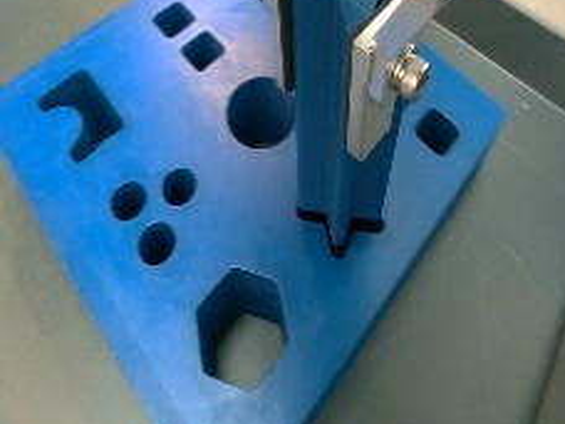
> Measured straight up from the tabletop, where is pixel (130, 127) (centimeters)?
Approximately 5.0 centimeters.
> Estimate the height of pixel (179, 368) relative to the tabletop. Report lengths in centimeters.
Approximately 5.0 centimeters.
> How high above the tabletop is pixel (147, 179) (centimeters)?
Approximately 5.0 centimeters.
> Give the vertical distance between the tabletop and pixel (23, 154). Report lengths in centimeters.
Approximately 5.0 centimeters.
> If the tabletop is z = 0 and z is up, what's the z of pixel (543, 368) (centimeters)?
Approximately 0.0 centimeters.
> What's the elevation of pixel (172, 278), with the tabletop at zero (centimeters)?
Approximately 5.0 centimeters.
